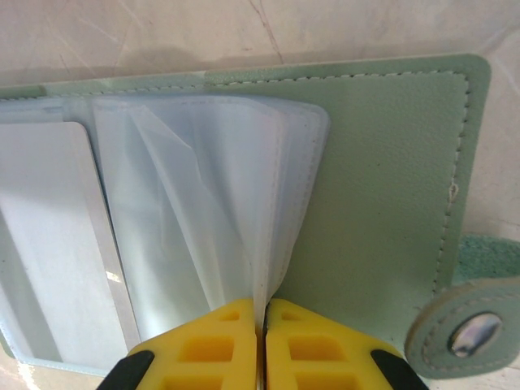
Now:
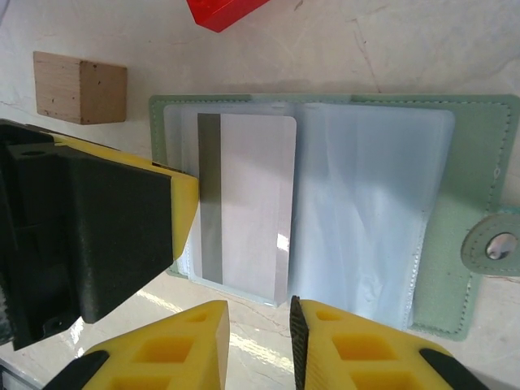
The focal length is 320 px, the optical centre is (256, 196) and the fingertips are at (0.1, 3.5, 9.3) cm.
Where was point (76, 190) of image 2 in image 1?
out of view
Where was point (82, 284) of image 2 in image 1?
out of view
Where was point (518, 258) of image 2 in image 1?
[505, 345]
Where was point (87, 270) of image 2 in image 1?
out of view
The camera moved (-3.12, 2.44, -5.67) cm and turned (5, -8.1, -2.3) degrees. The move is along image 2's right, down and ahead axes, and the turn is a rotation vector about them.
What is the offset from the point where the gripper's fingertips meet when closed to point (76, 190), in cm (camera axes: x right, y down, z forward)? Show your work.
In image 1: out of view, so can't triangulate
Estimated depth: about 9.4 cm
Right of the camera = (x - centre x) * depth / focal length = (76 - 256) * 9.4 / 320 = -5.3 cm
Down from the camera = (y - centre y) * depth / focal length = (190 - 196) * 9.4 / 320 = -0.2 cm
From the fingertips = (right, down, depth) - fingertips = (-5.3, -0.2, 9.4) - (0.1, 3.5, 9.3) = (-5.4, -3.7, 0.1) cm
Between the fingers? no
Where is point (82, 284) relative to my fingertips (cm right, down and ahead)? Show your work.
In image 1: out of view, so can't triangulate
Estimated depth: about 10.5 cm
Right of the camera = (x - centre x) * depth / focal length = (82 - 256) * 10.5 / 320 = -5.7 cm
Down from the camera = (y - centre y) * depth / focal length = (284 - 196) * 10.5 / 320 = 2.9 cm
From the fingertips = (right, down, depth) - fingertips = (-5.7, 2.9, 10.5) - (0.1, 3.5, 9.3) = (-5.8, -0.6, 1.2) cm
Between the fingers? no
